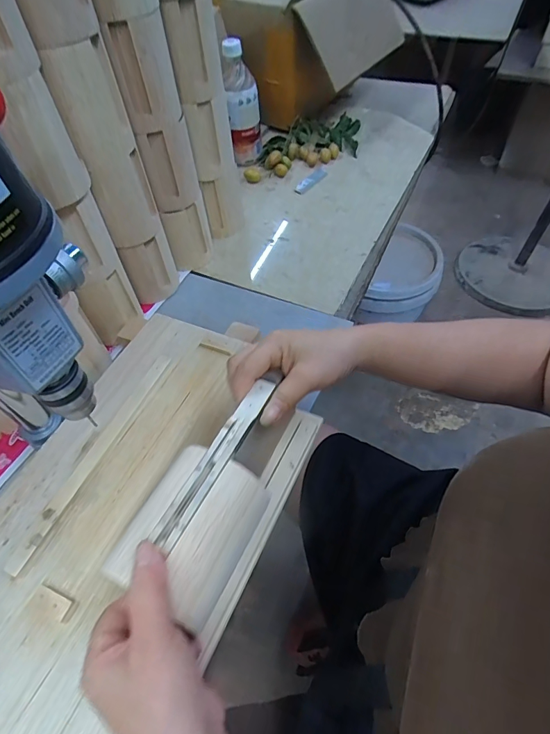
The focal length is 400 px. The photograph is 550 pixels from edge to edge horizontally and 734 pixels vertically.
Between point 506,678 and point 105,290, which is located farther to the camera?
point 105,290

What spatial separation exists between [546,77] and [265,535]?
2200mm

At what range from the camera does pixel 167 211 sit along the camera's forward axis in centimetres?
52.8

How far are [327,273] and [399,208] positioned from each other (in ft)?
0.724

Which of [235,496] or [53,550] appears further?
[53,550]

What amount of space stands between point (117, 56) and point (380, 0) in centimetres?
61.5

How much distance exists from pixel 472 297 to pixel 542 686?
1517 millimetres

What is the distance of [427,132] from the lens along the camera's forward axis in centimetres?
78.7

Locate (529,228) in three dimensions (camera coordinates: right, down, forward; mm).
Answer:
(1046, -569, 1658)

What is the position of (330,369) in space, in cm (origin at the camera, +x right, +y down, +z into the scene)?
(4.4, 0.2, 32.4)

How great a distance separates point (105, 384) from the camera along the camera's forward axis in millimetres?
454

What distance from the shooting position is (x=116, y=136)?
0.416 m

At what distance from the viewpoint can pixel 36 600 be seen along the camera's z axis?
32.7 cm

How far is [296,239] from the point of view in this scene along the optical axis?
63.0 cm

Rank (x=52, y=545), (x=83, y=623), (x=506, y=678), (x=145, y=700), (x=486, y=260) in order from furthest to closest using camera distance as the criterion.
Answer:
1. (x=486, y=260)
2. (x=52, y=545)
3. (x=83, y=623)
4. (x=145, y=700)
5. (x=506, y=678)

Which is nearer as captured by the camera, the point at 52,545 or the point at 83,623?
the point at 83,623

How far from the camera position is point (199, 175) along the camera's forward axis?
1.817 ft

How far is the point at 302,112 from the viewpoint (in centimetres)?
80.6

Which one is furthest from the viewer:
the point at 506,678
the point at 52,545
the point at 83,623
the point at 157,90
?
the point at 157,90

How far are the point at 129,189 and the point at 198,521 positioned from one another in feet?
1.231

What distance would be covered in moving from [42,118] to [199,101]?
0.219m

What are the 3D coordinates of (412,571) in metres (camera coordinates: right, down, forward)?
(0.117, 0.173, 0.344)

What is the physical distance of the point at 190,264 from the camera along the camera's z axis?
1.955 ft
